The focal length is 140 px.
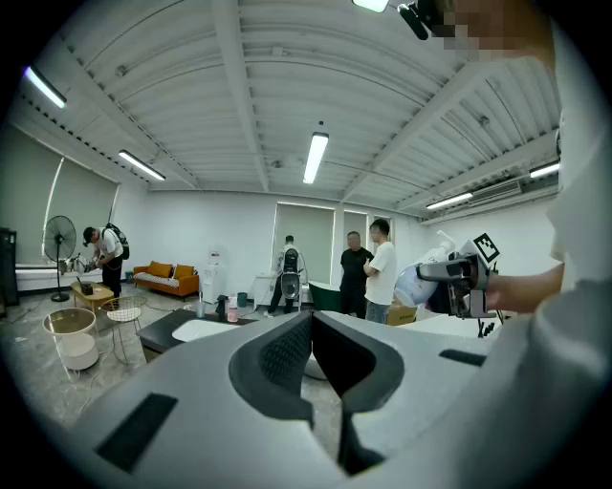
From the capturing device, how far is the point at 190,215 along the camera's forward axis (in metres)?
3.145

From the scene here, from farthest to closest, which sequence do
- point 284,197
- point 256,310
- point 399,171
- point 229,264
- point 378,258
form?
1. point 284,197
2. point 229,264
3. point 256,310
4. point 399,171
5. point 378,258

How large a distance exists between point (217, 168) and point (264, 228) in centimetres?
174.0

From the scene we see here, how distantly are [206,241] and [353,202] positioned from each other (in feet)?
12.759

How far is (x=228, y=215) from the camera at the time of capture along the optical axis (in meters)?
3.336

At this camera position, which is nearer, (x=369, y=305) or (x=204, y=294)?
(x=369, y=305)

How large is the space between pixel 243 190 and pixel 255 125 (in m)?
1.962

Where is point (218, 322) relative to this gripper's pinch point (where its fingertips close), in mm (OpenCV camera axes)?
(-632, 517, 731)

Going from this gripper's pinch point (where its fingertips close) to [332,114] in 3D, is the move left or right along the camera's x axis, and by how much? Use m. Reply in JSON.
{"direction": "right", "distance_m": 0.281}

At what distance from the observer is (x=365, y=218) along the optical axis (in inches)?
157.37

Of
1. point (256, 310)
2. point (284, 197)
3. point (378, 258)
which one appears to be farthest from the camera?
point (284, 197)

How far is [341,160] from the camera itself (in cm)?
226.3

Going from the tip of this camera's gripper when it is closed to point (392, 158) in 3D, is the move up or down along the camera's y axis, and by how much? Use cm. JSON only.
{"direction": "up", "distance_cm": 126.4}

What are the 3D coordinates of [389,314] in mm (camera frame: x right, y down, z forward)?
(1369, 1225, 2063)

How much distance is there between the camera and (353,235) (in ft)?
6.538

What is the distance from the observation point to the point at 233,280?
125.15 inches

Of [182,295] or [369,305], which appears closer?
[369,305]

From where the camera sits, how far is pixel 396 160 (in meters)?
2.004

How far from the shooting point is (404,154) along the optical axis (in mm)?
1802

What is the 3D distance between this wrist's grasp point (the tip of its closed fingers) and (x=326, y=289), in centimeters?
288.7

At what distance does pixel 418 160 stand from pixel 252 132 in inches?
100.40

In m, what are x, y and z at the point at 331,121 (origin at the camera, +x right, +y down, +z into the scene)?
(0.293, -1.477, 1.462)

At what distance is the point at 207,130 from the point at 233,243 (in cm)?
244.4

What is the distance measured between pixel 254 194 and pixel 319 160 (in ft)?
7.537

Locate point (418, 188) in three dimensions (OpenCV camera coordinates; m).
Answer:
(2.552, -1.220, 2.734)

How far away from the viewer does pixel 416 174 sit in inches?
88.02

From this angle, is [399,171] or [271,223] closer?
[399,171]
